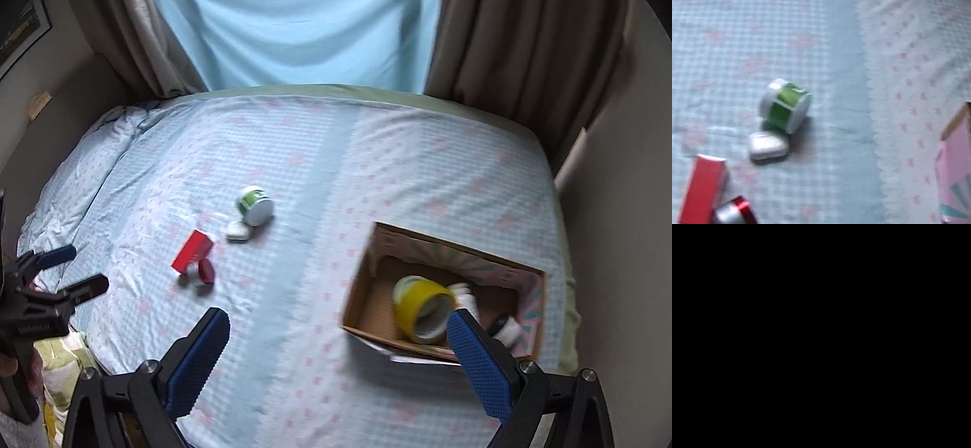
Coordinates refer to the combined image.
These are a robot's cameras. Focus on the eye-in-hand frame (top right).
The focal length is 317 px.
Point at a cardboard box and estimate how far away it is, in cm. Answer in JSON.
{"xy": [955, 164], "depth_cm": 42.1}
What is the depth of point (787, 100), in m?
0.441
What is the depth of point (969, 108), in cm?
41.4
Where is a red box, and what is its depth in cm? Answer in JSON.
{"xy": [703, 192], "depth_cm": 40.4}
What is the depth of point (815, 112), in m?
0.506
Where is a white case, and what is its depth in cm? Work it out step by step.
Position in the image: (767, 147)
Opposite edges: (748, 147), (789, 147)
Size in the image = 789 - 748 = 41 px
Real size ≈ 6.1 cm
Distance from the camera = focal length * real size / size in the image = 317 * 6.1 / 41 = 47.2 cm
